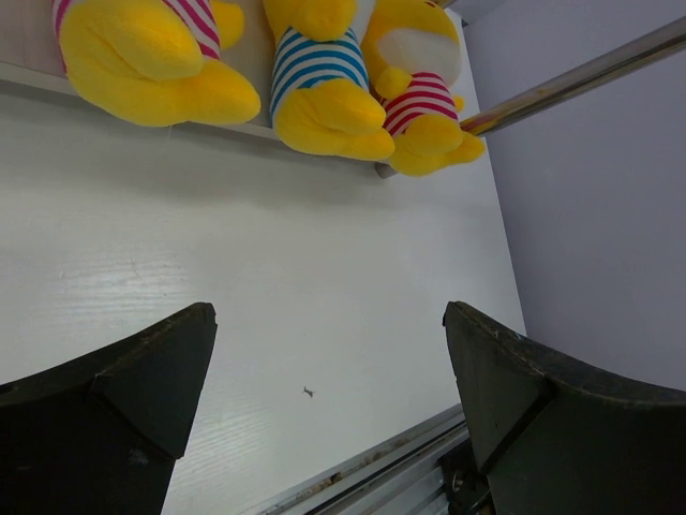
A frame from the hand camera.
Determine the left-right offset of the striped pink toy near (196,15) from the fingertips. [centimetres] left 7.1
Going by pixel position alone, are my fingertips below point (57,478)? no
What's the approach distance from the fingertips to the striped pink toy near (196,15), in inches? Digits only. 6.0
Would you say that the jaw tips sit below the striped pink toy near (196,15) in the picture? yes
